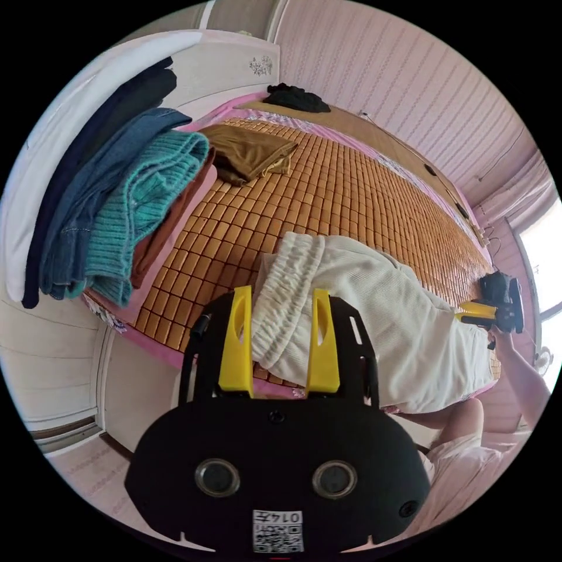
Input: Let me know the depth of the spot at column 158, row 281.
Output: around 229 millimeters
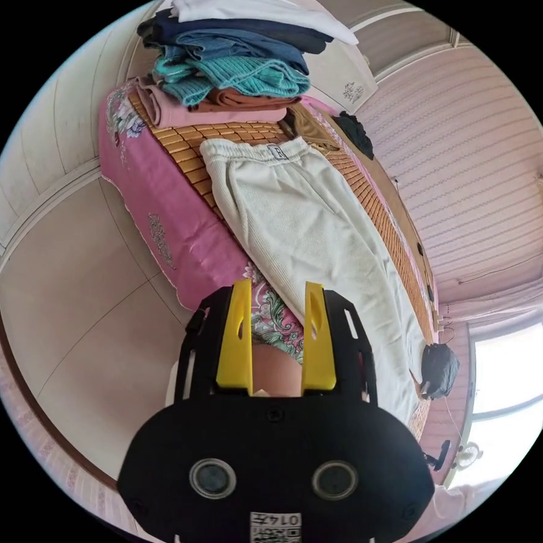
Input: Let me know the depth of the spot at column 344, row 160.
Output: around 600 millimeters
